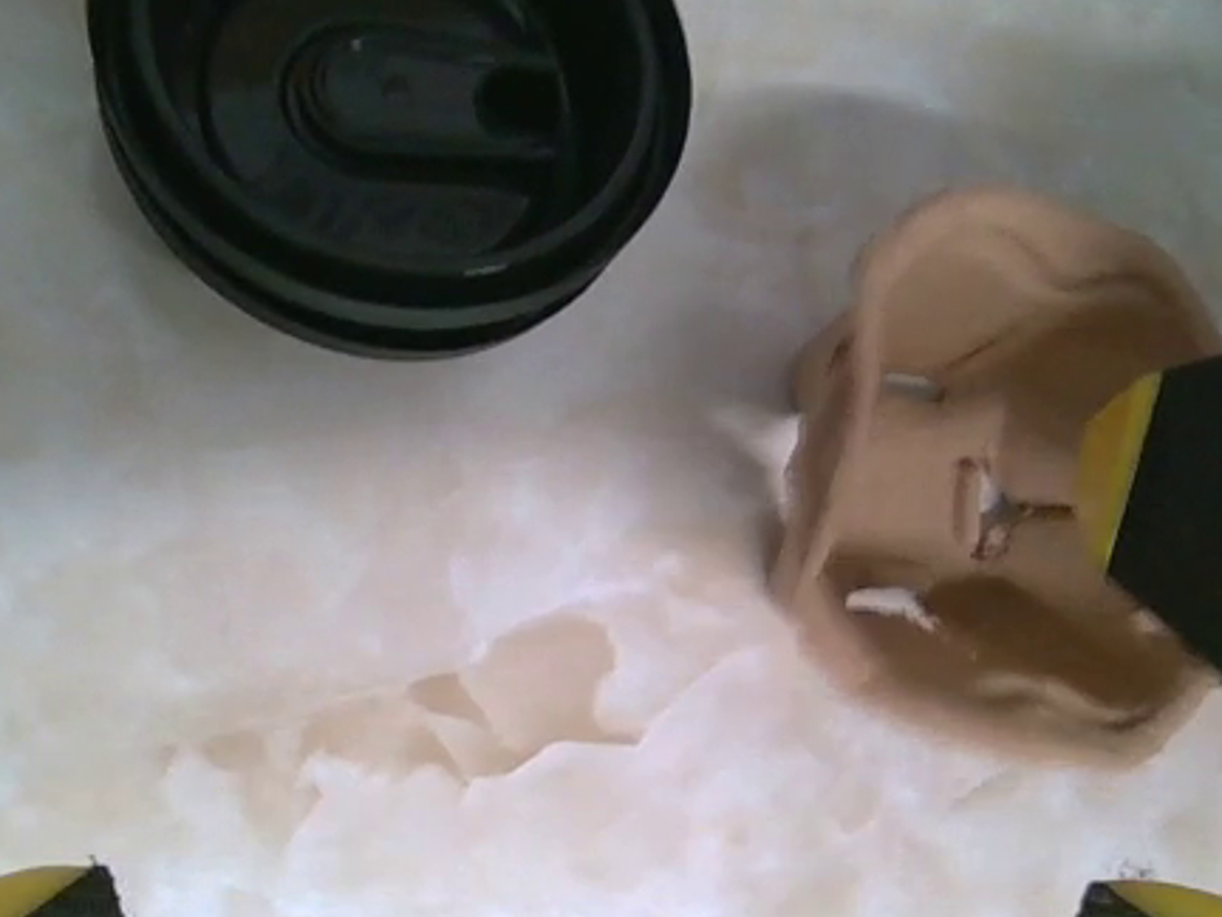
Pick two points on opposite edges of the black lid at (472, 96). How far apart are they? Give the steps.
True span ≈ 8.8 cm
Edge pixels: (100, 96), (688, 96)
Apparent span = 688 − 100 = 588 px
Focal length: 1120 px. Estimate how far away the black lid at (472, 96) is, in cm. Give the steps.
Depth = focal length × true span ÷ apparent span = 1120 × 8.8 ÷ 588 = 16.8 cm
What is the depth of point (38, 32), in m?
0.179
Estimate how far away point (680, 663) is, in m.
0.221
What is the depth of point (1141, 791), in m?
0.269
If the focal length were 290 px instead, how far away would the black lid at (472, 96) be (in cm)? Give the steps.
Depth = focal length × true span ÷ apparent span = 290 × 8.8 ÷ 588 = 4.3 cm
